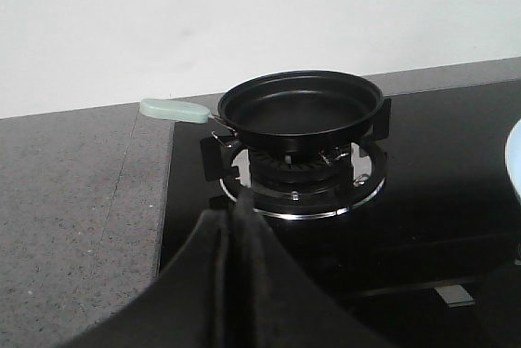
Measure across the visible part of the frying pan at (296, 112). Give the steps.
Actual size ~ 20.4 cm
Opposite edges: (158, 118), (380, 109)
Apparent size = sqrt((380 - 158)**2 + (118 - 109)**2) = 222 px
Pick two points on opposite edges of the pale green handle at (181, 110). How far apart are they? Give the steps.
Actual size ~ 6.5 cm
Opposite edges: (139, 106), (209, 114)
Apparent size = sqrt((209 - 139)**2 + (114 - 106)**2) = 70 px
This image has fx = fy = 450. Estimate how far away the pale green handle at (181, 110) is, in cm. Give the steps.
Distance from the camera = focal length * actual size / apparent size = 450 * 6.5 / 70 = 41.8 cm
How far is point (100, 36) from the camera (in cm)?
69.2
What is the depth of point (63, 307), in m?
0.370
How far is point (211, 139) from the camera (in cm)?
45.5
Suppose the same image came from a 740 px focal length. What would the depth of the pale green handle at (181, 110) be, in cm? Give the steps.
Distance from the camera = focal length * actual size / apparent size = 740 * 6.5 / 70 = 68.7 cm
